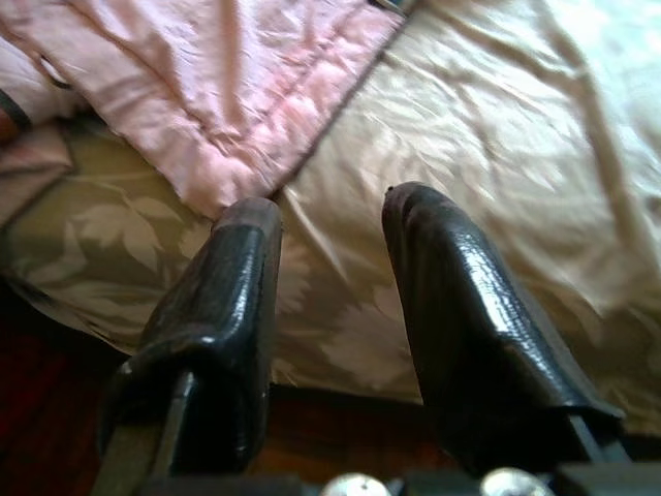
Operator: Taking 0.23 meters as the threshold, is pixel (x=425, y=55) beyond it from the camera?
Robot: yes
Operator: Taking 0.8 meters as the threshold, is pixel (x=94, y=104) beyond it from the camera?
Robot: no
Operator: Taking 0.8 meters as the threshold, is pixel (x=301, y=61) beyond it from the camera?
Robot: no
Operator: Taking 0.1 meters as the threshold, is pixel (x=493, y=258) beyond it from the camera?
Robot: no
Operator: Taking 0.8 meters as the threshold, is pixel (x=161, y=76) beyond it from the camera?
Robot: no
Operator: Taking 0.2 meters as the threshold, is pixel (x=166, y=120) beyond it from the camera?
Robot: yes
